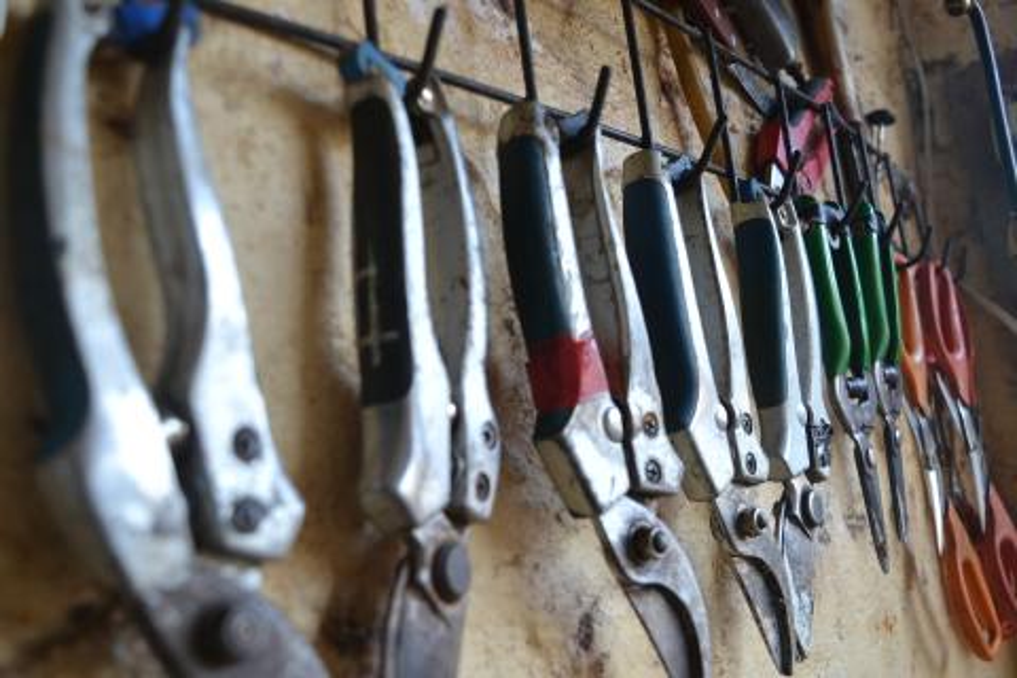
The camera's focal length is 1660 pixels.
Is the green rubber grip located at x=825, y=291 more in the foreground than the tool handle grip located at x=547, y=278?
no
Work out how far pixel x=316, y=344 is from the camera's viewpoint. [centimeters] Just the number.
50.7
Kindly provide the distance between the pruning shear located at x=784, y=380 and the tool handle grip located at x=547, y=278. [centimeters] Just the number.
15.6
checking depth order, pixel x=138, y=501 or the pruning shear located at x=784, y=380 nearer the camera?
pixel x=138, y=501
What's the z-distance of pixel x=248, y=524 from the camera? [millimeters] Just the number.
444
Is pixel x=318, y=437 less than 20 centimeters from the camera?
no
